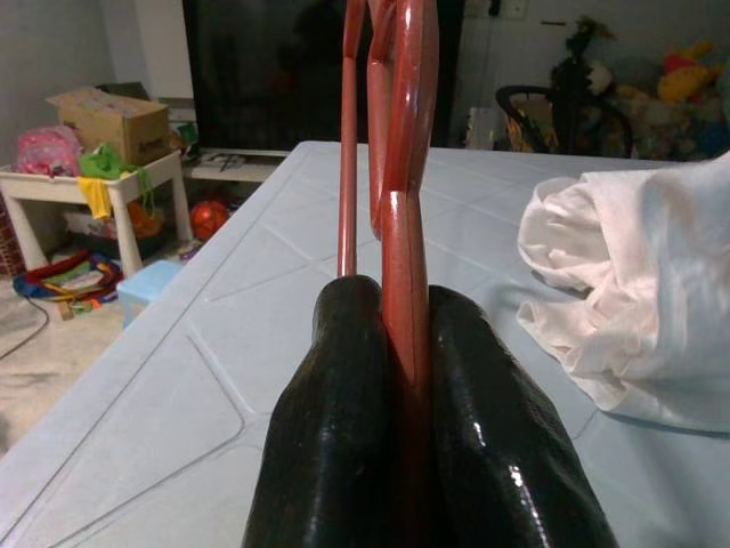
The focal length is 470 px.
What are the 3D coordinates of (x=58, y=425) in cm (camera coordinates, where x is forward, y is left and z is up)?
(21.4, 14.5, -7.0)

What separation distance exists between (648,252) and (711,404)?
7.9 cm

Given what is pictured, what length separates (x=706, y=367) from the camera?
219mm

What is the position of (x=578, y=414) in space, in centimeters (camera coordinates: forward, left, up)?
(24.1, -10.7, -7.4)

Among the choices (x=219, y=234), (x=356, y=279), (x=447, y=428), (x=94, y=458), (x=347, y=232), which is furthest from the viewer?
(x=219, y=234)

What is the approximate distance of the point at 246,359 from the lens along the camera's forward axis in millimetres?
265

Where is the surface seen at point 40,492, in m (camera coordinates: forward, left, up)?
(0.183, 0.131, -0.087)

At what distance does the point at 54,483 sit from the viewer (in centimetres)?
18.7

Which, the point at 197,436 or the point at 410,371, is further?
the point at 197,436

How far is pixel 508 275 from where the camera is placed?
0.383m

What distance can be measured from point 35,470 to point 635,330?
0.930 feet

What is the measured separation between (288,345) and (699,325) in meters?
0.215

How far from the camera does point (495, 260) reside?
40.7cm

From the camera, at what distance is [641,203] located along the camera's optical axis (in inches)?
9.80

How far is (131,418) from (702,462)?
26.9cm

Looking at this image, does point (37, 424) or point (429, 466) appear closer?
point (429, 466)

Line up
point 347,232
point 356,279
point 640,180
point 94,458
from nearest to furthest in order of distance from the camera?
1. point 356,279
2. point 347,232
3. point 94,458
4. point 640,180

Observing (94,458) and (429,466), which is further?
(94,458)

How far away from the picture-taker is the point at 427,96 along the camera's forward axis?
0.086 metres

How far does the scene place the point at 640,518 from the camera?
0.190 m

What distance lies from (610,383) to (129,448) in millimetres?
242

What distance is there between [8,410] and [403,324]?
1.505 m

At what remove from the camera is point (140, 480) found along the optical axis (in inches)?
7.50
